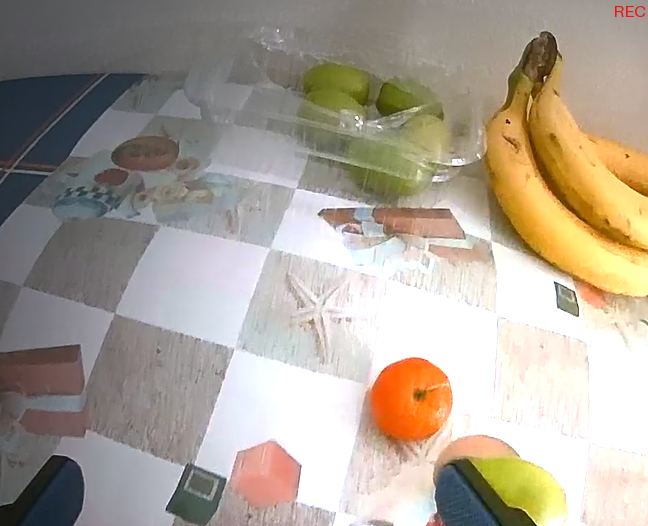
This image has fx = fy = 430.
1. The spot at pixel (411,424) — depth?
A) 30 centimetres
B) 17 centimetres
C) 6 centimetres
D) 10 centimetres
B
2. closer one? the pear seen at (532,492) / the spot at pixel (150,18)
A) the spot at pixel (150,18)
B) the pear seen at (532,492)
B
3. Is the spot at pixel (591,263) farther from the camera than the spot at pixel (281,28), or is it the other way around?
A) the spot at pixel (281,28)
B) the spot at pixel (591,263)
A
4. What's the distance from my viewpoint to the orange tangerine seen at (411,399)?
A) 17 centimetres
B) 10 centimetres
A
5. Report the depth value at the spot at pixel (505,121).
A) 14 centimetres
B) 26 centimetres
B
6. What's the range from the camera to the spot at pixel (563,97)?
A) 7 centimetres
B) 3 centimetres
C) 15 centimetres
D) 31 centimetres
D
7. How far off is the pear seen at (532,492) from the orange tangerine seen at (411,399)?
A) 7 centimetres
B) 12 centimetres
A
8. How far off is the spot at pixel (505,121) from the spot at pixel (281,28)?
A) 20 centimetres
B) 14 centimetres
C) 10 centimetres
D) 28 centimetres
A
